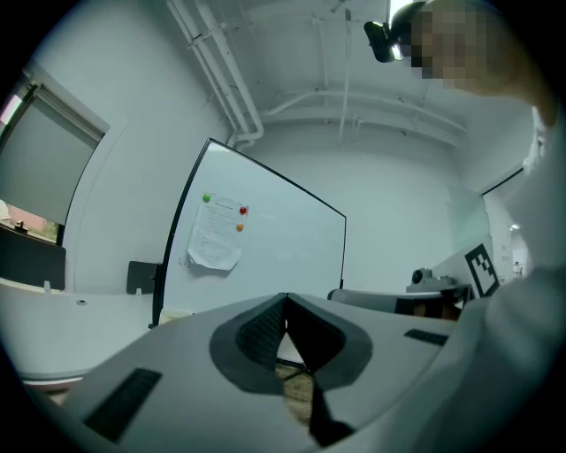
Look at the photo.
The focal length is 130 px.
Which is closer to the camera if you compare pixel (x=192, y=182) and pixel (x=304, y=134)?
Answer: pixel (x=192, y=182)
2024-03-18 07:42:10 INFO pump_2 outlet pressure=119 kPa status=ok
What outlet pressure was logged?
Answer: 119 kPa
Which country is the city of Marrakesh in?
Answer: Morocco
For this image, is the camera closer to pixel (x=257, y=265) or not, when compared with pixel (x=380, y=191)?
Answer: Yes
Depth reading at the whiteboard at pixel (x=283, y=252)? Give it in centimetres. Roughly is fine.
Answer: 71
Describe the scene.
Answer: This is a fisheye view of a white room with pipes along the ceiling, with dark gripper fingers at the bottom of the view. A board on a dark frame stands in the middle with a sheet of paper pinned to it, and there is a window with a shade on the left. A person wearing something on their head is at the right, beside a black-and-white square marker.
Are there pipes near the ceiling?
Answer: Yes, white pipes run along the ceiling.
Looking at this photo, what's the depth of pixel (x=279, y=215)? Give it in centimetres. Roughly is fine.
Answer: 71
